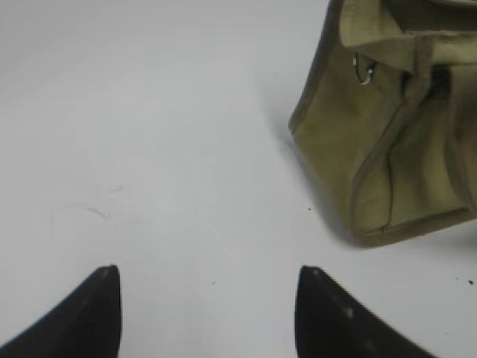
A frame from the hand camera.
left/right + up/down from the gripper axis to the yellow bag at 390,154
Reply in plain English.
Move the gripper 14.3 centimeters to the right and 2.2 centimeters down.
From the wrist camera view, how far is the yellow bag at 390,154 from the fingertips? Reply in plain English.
26.2 centimeters away.
